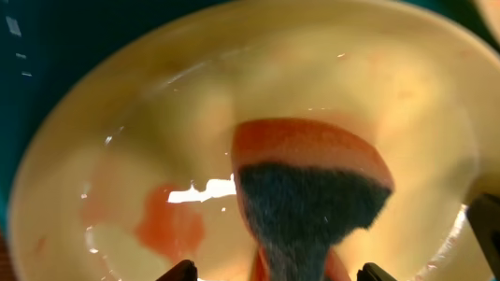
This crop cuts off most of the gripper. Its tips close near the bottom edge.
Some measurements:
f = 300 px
- I need to point straight at the sponge at (x=313, y=178). How much left/right, how much up/down?
- 1.1 cm to the right, then 3.3 cm up.
